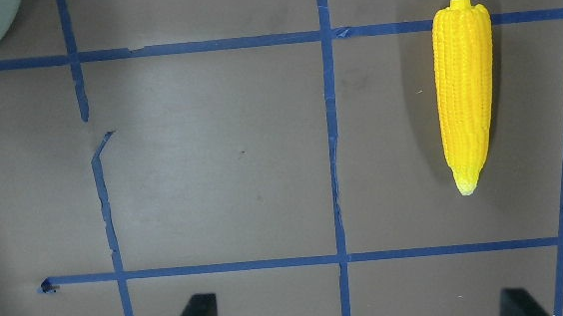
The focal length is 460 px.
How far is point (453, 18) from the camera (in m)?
0.397
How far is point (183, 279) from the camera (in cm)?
51.1
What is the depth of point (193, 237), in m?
0.498
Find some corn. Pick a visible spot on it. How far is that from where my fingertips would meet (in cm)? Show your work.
Where the fingertips would meet: pixel (356, 301), depth ≈ 16.0 cm
Corn: pixel (462, 36), depth ≈ 39.6 cm
Forward = object depth - fingertip depth = 39.6 - 16.0 = 23.6 cm
Right of the fingertips ≈ 10.9 cm
Down from the fingertips ≈ -14.2 cm
Distance = sqrt(forward^2 + right^2 + down^2) = sqrt(23.6^2 + 10.9^2 + (-14.2)^2) = 29.6 cm
